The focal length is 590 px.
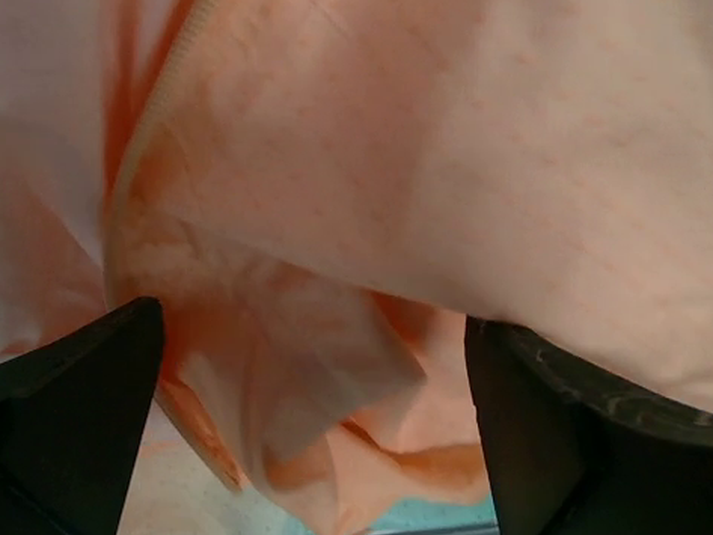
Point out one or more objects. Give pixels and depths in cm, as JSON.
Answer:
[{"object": "jacket", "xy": [495, 121], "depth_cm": 13.2}]

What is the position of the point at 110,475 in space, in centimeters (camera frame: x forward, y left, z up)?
(11.6, 4.9, -4.1)

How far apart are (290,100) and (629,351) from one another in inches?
4.15

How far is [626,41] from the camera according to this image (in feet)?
0.428

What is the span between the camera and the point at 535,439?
9.9 cm

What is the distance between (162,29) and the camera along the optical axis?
12.2 centimetres

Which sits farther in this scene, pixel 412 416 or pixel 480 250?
pixel 412 416

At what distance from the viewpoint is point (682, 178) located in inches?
5.71

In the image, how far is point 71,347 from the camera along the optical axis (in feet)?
0.350

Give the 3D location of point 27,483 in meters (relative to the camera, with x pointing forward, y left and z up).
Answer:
(0.086, 0.048, -0.032)

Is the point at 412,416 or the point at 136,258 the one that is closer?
the point at 136,258

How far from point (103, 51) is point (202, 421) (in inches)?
4.03

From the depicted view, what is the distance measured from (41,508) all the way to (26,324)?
0.077m

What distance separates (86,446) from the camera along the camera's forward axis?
0.346 feet

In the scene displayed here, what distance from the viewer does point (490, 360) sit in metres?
0.126

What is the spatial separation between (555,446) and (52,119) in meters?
0.122

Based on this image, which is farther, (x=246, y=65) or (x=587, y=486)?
(x=246, y=65)

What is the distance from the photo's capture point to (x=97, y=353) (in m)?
0.109
